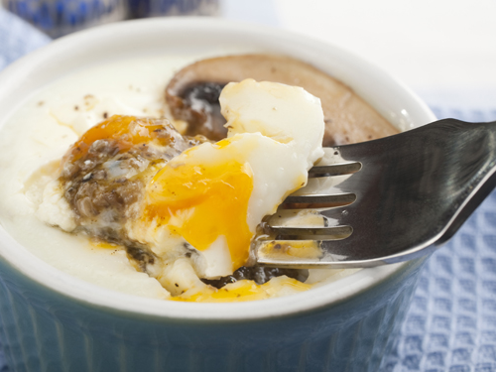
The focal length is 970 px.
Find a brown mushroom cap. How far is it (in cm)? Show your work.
Location: (281, 70)
Endpoints: (170, 82), (396, 130)
Apparent span = √((396 - 170)² + (130 - 82)²) = 231 px
Actual span ≈ 4.9 cm
Depth = focal length · actual span / apparent span = 970 · 4.9 / 231 = 20.6 cm
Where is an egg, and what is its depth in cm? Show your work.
Location: (188, 188)
Endpoints: (42, 220), (321, 149)
Apparent span = √((321 - 42)² + (220 - 149)²) = 288 px
Actual span ≈ 4.9 cm
Depth = focal length · actual span / apparent span = 970 · 4.9 / 288 = 16.5 cm
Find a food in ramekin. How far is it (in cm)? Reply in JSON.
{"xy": [154, 168], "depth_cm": 17.0}
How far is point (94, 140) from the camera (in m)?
0.176
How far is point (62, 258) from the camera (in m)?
0.165
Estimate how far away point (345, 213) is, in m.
0.166
